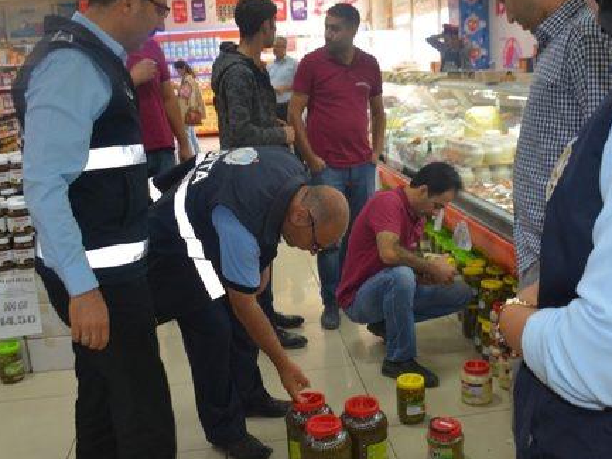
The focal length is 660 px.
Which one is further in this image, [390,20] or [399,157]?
[390,20]

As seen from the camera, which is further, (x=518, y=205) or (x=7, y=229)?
(x=7, y=229)

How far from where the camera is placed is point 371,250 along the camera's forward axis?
3.55 meters

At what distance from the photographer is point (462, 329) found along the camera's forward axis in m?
3.97

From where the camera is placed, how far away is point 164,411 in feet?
6.90

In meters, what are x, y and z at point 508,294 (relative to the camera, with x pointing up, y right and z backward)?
(-0.33, 1.04, -3.41)

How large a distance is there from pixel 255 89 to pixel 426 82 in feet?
6.99

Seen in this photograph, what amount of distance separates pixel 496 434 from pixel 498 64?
8209 millimetres

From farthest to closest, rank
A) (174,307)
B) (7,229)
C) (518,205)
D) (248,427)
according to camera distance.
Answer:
(7,229) > (248,427) > (174,307) > (518,205)

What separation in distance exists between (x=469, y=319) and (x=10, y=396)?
8.36ft

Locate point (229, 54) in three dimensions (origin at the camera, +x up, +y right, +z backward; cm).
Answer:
(97, -42, -363)

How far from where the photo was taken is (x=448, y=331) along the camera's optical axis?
13.1ft

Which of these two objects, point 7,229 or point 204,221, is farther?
point 7,229

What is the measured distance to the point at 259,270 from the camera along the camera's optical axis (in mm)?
2194

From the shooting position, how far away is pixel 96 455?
7.39 ft

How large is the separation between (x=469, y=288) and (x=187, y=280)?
5.80 feet

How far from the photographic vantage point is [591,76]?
178cm

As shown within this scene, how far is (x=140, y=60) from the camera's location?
3.87 meters

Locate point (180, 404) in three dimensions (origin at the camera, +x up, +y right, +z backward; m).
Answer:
(-0.87, -0.62, -3.31)

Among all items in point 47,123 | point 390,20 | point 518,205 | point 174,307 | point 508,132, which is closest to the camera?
point 47,123

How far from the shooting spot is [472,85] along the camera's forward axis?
4266 millimetres

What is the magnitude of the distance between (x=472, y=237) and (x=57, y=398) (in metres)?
2.52

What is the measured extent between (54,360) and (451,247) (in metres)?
2.46
